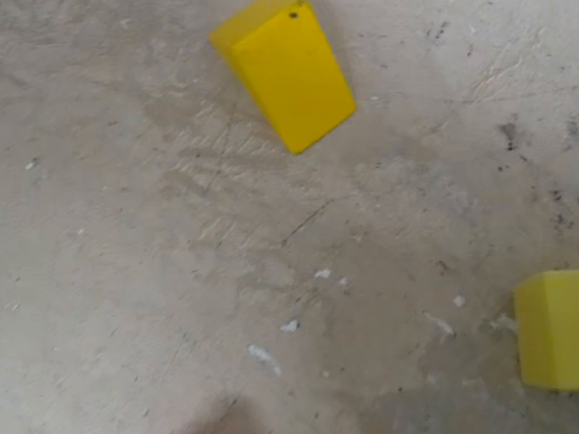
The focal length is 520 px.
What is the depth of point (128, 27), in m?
0.203
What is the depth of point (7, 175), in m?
0.192
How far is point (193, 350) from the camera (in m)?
0.175
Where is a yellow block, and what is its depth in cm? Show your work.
Pixel: (269, 40)
Edge pixels: (251, 95), (326, 41)
Size in pixels = √((326 − 251)² + (95 − 41)²) = 92 px
Physical size ≈ 3.1 cm
Depth = focal length × physical size / size in pixels = 520 × 3.1 / 92 = 17.5 cm
